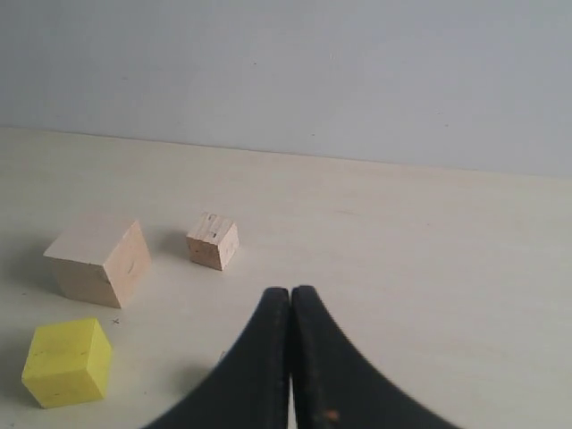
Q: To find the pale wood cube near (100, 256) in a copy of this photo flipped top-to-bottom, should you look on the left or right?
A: Left.
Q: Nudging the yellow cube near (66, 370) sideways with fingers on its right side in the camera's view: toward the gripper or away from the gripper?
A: Away from the gripper.
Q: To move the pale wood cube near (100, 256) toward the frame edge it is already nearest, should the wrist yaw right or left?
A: Right.
